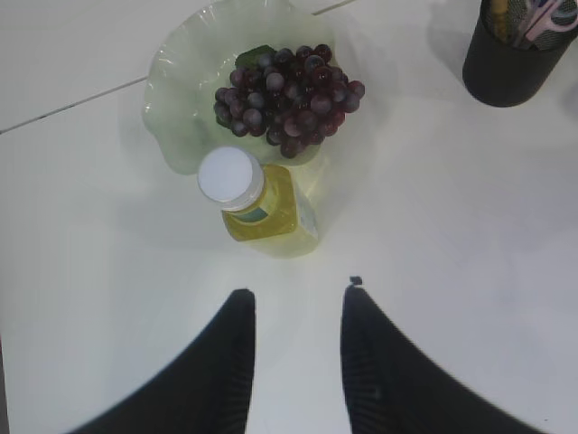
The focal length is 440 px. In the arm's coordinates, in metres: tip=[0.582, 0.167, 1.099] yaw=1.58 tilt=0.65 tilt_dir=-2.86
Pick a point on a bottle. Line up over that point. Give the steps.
Bottle: at (267, 214)
Going straight down, the gripper lands at: (361, 322)
Gap right in the image ≈ -0.059 m
Gap up in the image ≈ 0.078 m
Image right, in the arm's axes = (cos(yaw), sin(yaw)) = (cos(1.58), sin(1.58)) = (-0.009, 1.000)
Image up, in the arm's axes = (-sin(yaw), cos(yaw)) = (-1.000, -0.009)
Move = gap right × image right + gap up × image up = -0.059 × (-0.009, 1.000) + 0.078 × (-1.000, -0.009) = (-0.077, -0.060) m
Goal = tip + move = (0.582, 0.167) + (-0.077, -0.060) = (0.505, 0.107) m
Distance to move = √((-0.077)² + (-0.060)²) = 0.098 m
Lined up before moving (within 0.02 m)? 0.098 ≥ 0.02, so no
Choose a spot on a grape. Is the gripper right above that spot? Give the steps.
Grape: at (320, 101)
Going straight down, the gripper lands at: (361, 322)
Gap right in the image ≈ -0.025 m
Gap up in the image ≈ 0.190 m
Image right, in the arm's axes = (cos(yaw), sin(yaw)) = (cos(1.58), sin(1.58)) = (-0.009, 1.000)
Image up, in the arm's axes = (-sin(yaw), cos(yaw)) = (-1.000, -0.009)
Move = gap right × image right + gap up × image up = -0.025 × (-0.009, 1.000) + 0.190 × (-1.000, -0.009) = (-0.190, -0.027) m
Goal = tip + move = (0.582, 0.167) + (-0.190, -0.027) = (0.392, 0.140) m
Distance to move = √((-0.190)² + (-0.027)²) = 0.192 m
Lined up (within 0.02 m)? 0.192 ≥ 0.02, so no
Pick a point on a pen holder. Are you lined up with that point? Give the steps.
Pen holder: at (502, 76)
Going straight down, the gripper lands at: (361, 322)
Gap right in the image ≈ 0.137 m
Gap up in the image ≈ 0.220 m
Image right, in the arm's axes = (cos(yaw), sin(yaw)) = (cos(1.58), sin(1.58)) = (-0.009, 1.000)
Image up, in the arm's axes = (-sin(yaw), cos(yaw)) = (-1.000, -0.009)
Move = gap right × image right + gap up × image up = 0.137 × (-0.009, 1.000) + 0.220 × (-1.000, -0.009) = (-0.221, 0.135) m
Goal = tip + move = (0.582, 0.167) + (-0.221, 0.135) = (0.361, 0.302) m
Distance to move = √((-0.221)² + 0.135²) = 0.259 m
Lined up (within 0.02 m)? 0.259 ≥ 0.02, so no
